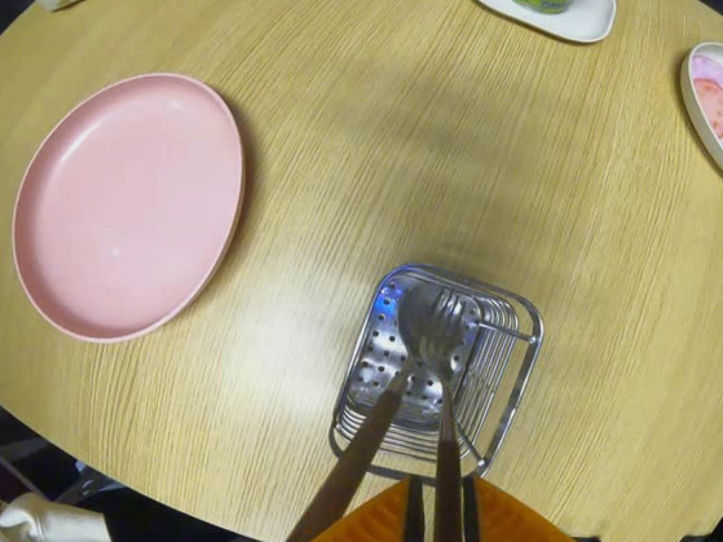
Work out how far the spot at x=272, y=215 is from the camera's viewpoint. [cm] Roughly 27.4 centimeters
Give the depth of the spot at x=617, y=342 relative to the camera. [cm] Roughly 25.5 centimeters
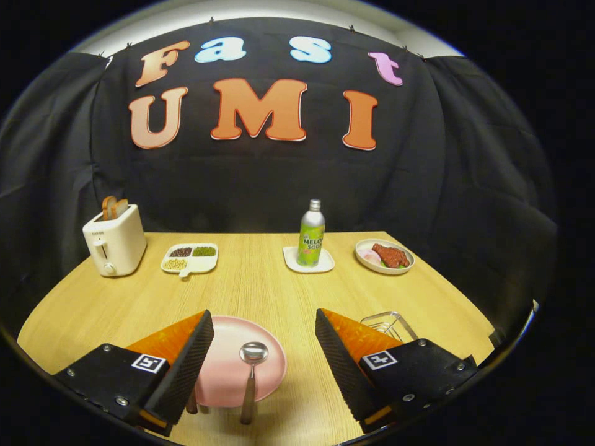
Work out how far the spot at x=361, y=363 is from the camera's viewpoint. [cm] Roughly 6.7 centimeters
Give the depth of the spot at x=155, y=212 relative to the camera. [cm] Roughly 73.1 centimeters
